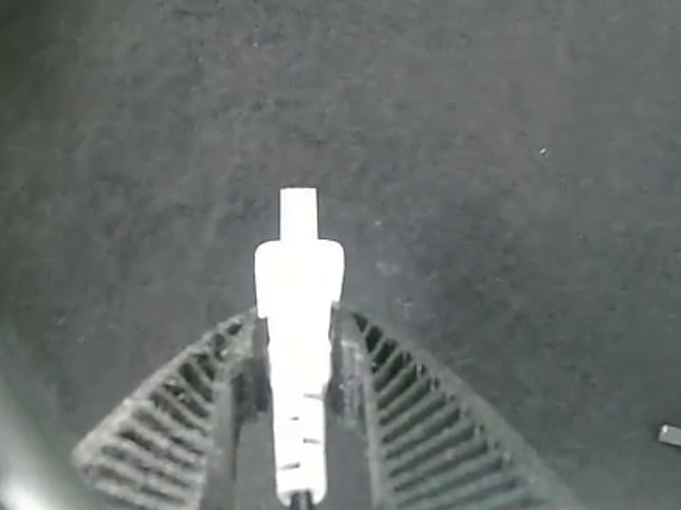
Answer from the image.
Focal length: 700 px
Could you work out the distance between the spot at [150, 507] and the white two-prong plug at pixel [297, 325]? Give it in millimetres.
49
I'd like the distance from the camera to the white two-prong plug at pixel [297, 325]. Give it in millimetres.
128
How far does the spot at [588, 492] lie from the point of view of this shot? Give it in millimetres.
185
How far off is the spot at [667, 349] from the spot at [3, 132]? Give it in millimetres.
187
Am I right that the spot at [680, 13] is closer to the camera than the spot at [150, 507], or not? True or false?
false
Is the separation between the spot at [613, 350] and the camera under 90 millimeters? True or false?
false
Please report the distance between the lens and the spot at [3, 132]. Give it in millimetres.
191
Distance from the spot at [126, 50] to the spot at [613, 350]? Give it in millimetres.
155
